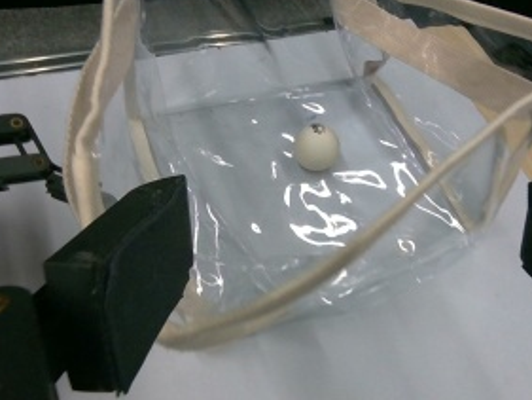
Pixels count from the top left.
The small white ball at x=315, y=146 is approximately 4 cm in width.
